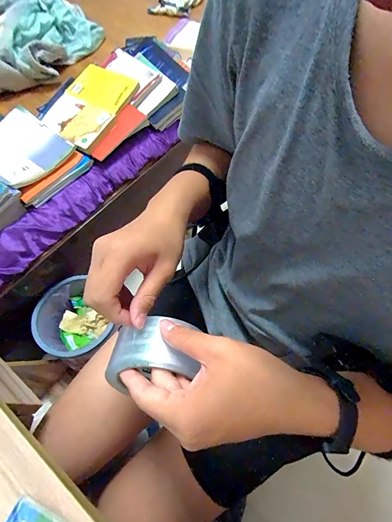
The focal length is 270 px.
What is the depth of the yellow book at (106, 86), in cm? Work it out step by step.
Opposite edges: (76, 78), (130, 100)
Real size ~ 19.3 cm
Apparent size = sqrt((130 - 76)**2 + (100 - 78)**2) = 58 px
Distance = focal length * real size / apparent size = 270 * 19.3 / 58 = 89.8 cm
